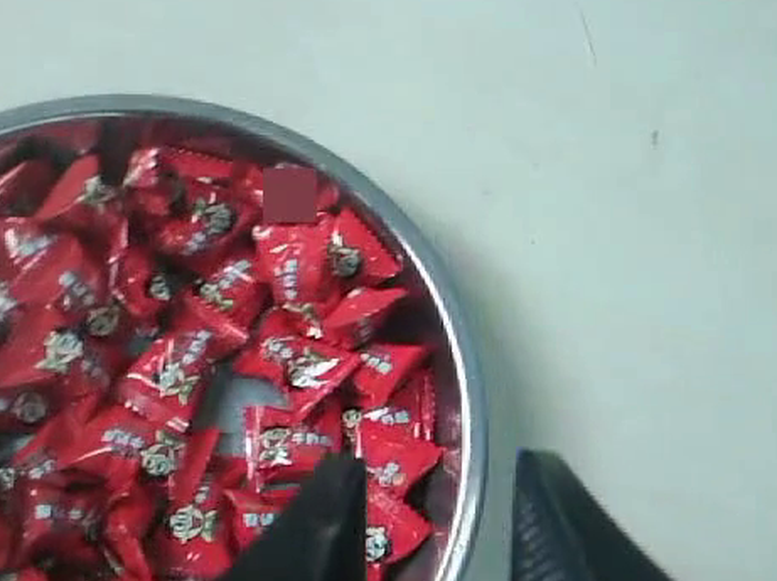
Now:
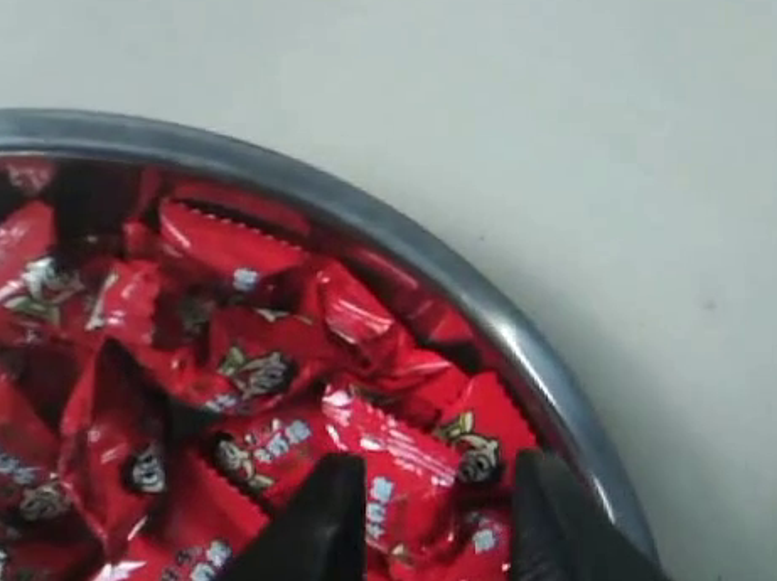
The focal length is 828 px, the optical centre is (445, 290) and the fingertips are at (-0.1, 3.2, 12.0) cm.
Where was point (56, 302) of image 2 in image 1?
[102, 200]
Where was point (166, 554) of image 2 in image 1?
[172, 336]
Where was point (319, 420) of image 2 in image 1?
[254, 255]
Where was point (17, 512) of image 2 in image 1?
[86, 324]
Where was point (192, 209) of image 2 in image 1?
[171, 148]
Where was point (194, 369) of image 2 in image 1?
[180, 222]
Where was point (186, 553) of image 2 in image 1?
[185, 336]
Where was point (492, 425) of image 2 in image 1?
[355, 239]
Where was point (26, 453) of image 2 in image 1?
[89, 283]
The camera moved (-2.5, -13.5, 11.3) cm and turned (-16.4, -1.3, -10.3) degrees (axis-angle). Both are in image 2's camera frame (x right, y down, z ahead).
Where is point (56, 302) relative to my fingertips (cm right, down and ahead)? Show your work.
Match in image 1: (102, 200)
Lens distortion: small
With the camera's turn undone = (102, 200) rotated by (16.4, 1.3, 10.3) degrees = (140, -117)
Shift in y = -117 - 302 = -419 px
Pixels from centre = -117 - 290 = -407 px
Depth = (focal length * move down - pixels from centre * move ahead) / shift = (828 * (-13.5) - (-407) * 11.3) / (-419) = (-11178 - (-4599.1)) / (-419) = -6578.9 / (-419) = 15.7 cm
Right of the camera = (x - centre x) * depth / focal length = (56 - 445) * 15.7 / 828 = -7.4 cm
Down from the camera = (y - centre y) * depth / focal length = (302 - 290) * 15.7 / 828 = 0.2 cm
Offset = (right, down, depth) - fingertips = (-7.4, 0.2, 15.7) - (-0.1, 3.2, 12.0) = (-7.3, -3.0, 3.7) cm
Between the fingers? no
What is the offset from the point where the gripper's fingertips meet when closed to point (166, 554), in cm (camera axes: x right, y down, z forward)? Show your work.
Match in image 1: (172, 336)
Lens distortion: small
With the camera's turn undone = (172, 336) rotated by (16.4, 1.3, 10.3) degrees = (202, 47)
Shift in y = 47 - 554 = -507 px
Pixels from centre = 47 - 290 = -243 px
Depth = (focal length * move down - pixels from centre * move ahead) / shift = (828 * (-13.5) - (-243) * 11.3) / (-507) = (-11178 - (-2745.9)) / (-507) = -8432.1 / (-507) = 16.6 cm
Right of the camera = (x - centre x) * depth / focal length = (166 - 445) * 16.6 / 828 = -5.6 cm
Down from the camera = (y - centre y) * depth / focal length = (554 - 290) * 16.6 / 828 = 5.3 cm
Offset = (right, down, depth) - fingertips = (-5.6, 5.3, 16.6) - (-0.1, 3.2, 12.0) = (-5.5, 2.1, 4.6) cm
Between the fingers? no
